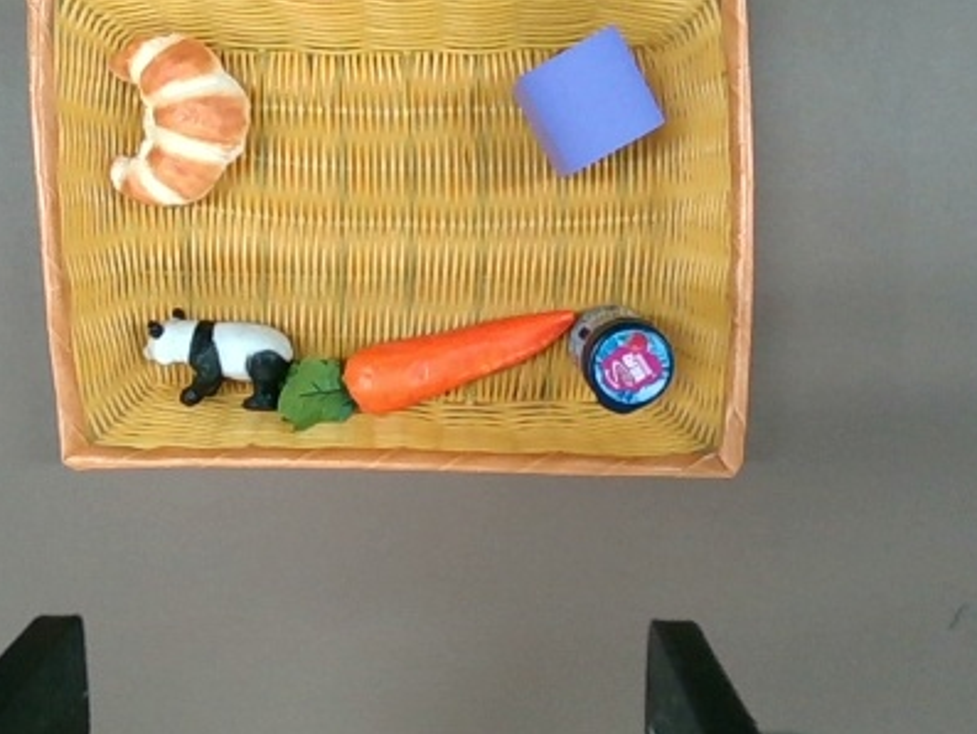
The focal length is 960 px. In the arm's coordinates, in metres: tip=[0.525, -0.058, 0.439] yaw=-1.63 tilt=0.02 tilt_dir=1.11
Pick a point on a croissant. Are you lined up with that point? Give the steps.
Croissant: pixel (198, 107)
Where the gripper would land: (425, 366)
Offset right in the picture: about -0.125 m
Offset up in the picture: about 0.153 m
Picture right, in the arm's axes = (cos(yaw), sin(yaw)) = (cos(-1.63), sin(-1.63)) = (-0.059, -0.998)
Picture up, in the arm's axes = (-sin(yaw), cos(yaw)) = (0.998, -0.059)
Move = offset right * picture right + offset up * picture up = -0.125 * (-0.059, -0.998) + 0.153 * (0.998, -0.059) = (0.160, 0.116) m
Target = tip + move = (0.525, -0.058) + (0.160, 0.116) = (0.685, 0.058) m
Distance to move = sqrt(0.160^2 + 0.116^2) = 0.198 m
Lined up (within 0.02 m)? 0.198 >= 0.02, so no
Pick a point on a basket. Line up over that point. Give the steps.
Basket: pixel (394, 205)
Where the gripper would land: (425, 366)
Offset right in the picture: about -0.019 m
Offset up in the picture: about 0.097 m
Picture right, in the arm's axes = (cos(yaw), sin(yaw)) = (cos(-1.63), sin(-1.63)) = (-0.059, -0.998)
Picture up, in the arm's axes = (-sin(yaw), cos(yaw)) = (0.998, -0.059)
Move = offset right * picture right + offset up * picture up = -0.019 * (-0.059, -0.998) + 0.097 * (0.998, -0.059) = (0.098, 0.013) m
Target = tip + move = (0.525, -0.058) + (0.098, 0.013) = (0.623, -0.045) m
Distance to move = sqrt(0.098^2 + 0.013^2) = 0.099 m
Lined up before moving (within 0.02 m)? 0.099 >= 0.02, so no
